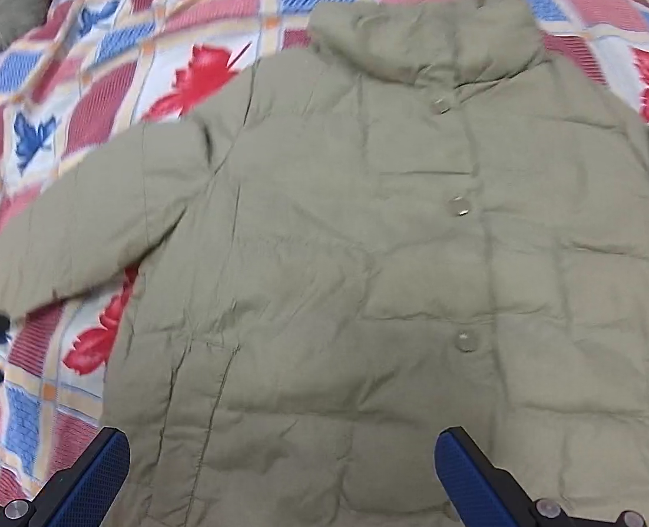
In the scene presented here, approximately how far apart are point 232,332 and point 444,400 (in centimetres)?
14.6

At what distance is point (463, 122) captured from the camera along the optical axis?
0.919ft

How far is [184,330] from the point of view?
9.81 inches

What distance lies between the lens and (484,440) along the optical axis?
0.600ft

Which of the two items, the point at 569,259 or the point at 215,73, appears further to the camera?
the point at 215,73

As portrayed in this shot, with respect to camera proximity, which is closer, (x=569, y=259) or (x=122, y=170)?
(x=569, y=259)

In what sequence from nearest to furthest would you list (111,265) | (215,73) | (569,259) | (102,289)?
(569,259) < (111,265) < (102,289) < (215,73)

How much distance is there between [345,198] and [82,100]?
42.7 centimetres

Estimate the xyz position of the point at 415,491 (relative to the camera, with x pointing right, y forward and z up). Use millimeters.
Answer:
(57, 175, -128)

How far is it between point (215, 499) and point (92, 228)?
265 mm

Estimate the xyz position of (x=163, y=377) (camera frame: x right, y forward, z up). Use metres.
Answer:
(-0.118, 0.237, -0.081)

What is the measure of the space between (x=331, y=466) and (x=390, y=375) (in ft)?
0.214

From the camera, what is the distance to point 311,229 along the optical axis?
26.6cm

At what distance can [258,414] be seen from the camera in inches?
8.49

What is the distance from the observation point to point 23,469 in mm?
261

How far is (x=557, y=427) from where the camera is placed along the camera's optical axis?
0.177m

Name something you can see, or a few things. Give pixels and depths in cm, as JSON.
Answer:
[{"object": "jacket", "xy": [350, 292], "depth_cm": 24.1}]

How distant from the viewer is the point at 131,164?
309 millimetres
